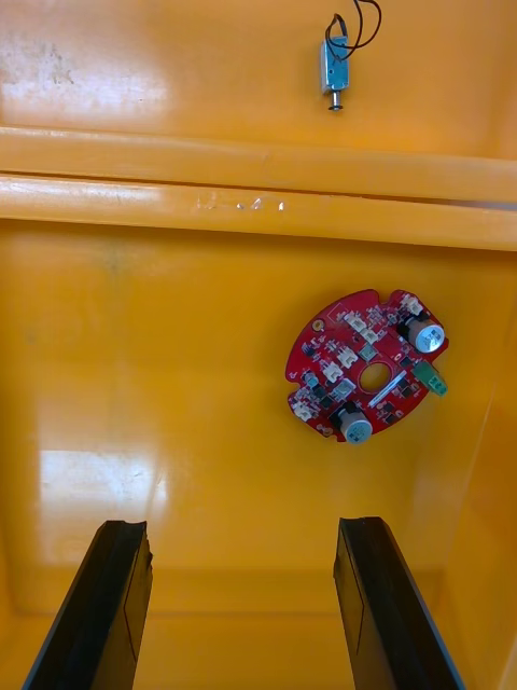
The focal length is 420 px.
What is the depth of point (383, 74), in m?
0.197
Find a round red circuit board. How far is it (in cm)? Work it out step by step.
Pixel: (329, 362)
Edges: (291, 408), (436, 318)
Span in the image = √((436 − 291)² + (408 − 318)²) = 171 px
Physical span ≈ 9.1 cm
Distance from the camera = focal length × physical span ÷ span in the image = 420 × 9.1 ÷ 171 = 22.4 cm
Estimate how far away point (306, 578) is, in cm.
29.3
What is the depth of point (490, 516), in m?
0.257
